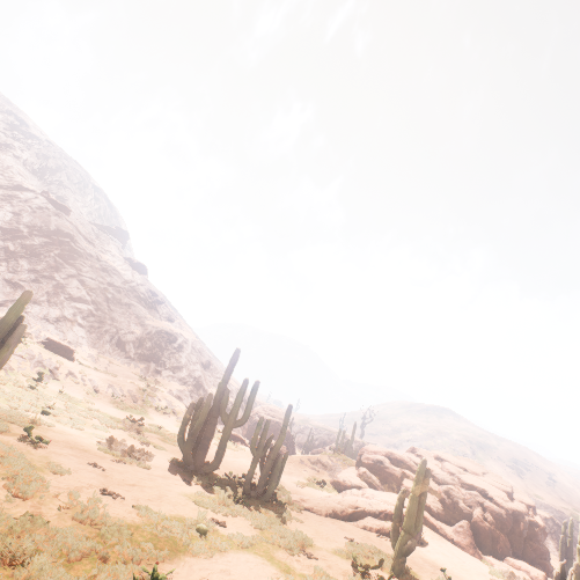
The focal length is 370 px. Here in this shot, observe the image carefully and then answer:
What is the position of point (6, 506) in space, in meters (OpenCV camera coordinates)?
(-5.16, 3.94, 7.21)

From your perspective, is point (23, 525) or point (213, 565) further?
point (213, 565)

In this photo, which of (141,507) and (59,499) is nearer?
(59,499)

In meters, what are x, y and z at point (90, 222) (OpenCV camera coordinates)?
(-35.47, -12.15, 67.46)

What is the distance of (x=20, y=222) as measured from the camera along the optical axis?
48.0 metres

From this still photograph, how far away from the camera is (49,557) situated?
21.0ft

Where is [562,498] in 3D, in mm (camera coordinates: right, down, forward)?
(46034, 35064, 62228)

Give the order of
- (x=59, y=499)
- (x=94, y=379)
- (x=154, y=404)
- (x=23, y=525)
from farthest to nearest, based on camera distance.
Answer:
(x=154, y=404), (x=94, y=379), (x=59, y=499), (x=23, y=525)

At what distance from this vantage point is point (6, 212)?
48.5 m

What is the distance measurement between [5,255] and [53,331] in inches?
473

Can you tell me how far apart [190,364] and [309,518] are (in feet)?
118

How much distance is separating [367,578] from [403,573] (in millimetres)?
2666

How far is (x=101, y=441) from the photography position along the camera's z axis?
49.5 ft

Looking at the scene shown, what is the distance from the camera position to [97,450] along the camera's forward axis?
14.4m

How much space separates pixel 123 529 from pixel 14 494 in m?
2.14

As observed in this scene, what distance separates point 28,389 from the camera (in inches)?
789

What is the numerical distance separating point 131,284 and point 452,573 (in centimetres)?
5190

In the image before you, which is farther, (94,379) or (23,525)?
(94,379)

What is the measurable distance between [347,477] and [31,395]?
1858 cm

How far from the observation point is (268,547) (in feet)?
33.6

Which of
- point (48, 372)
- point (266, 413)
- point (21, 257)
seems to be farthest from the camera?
point (266, 413)

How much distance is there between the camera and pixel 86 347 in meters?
39.5

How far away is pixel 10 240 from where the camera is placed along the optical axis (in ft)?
146
